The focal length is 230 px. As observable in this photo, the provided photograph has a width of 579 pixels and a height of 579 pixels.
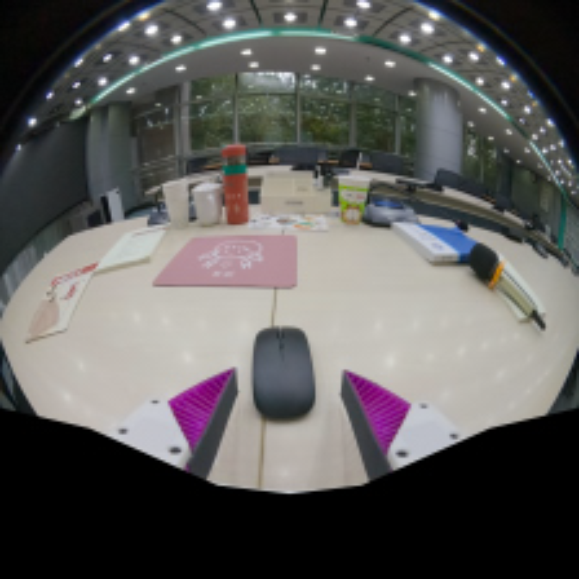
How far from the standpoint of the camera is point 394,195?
1599mm

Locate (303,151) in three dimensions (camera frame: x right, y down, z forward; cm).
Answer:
(17.3, -171.7, 244.9)

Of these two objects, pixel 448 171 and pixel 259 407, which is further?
pixel 448 171

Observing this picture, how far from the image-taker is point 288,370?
0.647 feet

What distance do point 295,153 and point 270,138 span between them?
8.236 feet

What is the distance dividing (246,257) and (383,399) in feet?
1.217

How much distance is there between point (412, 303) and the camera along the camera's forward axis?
31.5cm

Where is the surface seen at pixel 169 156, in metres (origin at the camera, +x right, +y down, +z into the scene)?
(-2.796, -3.070, 4.002)

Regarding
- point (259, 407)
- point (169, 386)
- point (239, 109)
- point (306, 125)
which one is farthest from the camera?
point (306, 125)

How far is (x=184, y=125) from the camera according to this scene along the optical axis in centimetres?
369.3

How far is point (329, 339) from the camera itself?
0.262m

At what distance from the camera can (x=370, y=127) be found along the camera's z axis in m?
4.170

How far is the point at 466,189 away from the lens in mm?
2843

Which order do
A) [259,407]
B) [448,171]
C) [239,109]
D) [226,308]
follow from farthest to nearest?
[239,109] → [448,171] → [226,308] → [259,407]

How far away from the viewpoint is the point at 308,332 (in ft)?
0.897

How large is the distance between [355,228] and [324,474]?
55.9 cm

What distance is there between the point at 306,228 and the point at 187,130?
5.306 metres

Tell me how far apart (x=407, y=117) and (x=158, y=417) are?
21.681 ft

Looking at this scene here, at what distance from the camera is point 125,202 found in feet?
12.788

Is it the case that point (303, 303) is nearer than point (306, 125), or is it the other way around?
point (303, 303)

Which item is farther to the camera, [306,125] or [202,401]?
[306,125]

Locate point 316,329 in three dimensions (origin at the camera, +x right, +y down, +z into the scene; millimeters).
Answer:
(33, 51, 277)

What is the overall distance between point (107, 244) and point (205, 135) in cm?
496.4
